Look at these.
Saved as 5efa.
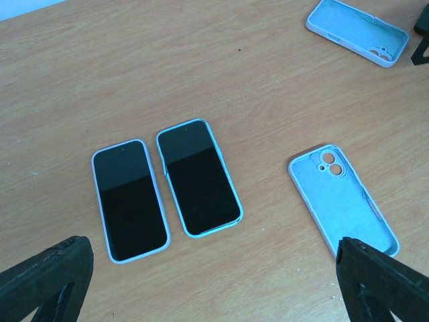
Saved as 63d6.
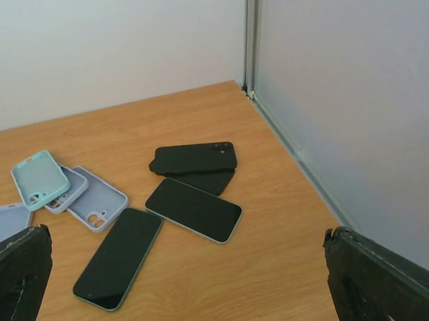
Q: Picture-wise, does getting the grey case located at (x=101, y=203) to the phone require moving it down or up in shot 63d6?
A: Down
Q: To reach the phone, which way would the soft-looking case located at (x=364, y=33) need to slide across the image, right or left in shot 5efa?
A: Left
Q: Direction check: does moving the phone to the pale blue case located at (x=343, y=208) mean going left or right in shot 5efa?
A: Right
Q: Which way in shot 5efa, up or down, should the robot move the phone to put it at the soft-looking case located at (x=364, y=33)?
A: Up
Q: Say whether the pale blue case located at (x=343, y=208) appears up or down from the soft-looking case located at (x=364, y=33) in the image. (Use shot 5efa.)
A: Down
